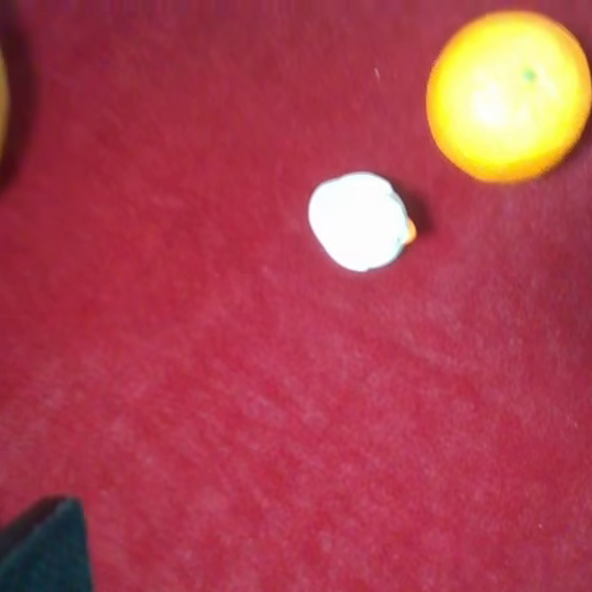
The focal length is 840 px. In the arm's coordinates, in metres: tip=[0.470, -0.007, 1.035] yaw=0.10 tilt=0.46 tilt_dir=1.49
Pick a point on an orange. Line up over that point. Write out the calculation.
Orange: pixel (508, 90)
Going straight down, the gripper lands at: (309, 429)
Error right in the picture ~ 0.084 m
Error up in the picture ~ 0.150 m
Picture right, in the arm's axes = (cos(yaw), sin(yaw)) = (cos(0.10), sin(0.10)) = (0.995, 0.100)
Picture up, in the arm's axes = (-sin(yaw), cos(yaw)) = (-0.100, 0.995)
Move = error right * picture right + error up * picture up = 0.084 * (0.995, 0.100) + 0.150 * (-0.100, 0.995) = (0.069, 0.158) m
Target = tip + move = (0.470, -0.007) + (0.069, 0.158) = (0.539, 0.151) m
Length of the move = sqrt(0.069**2 + 0.158**2) = 0.172 m
Already lined up (within 0.02 m)? 0.172 >= 0.02, so no
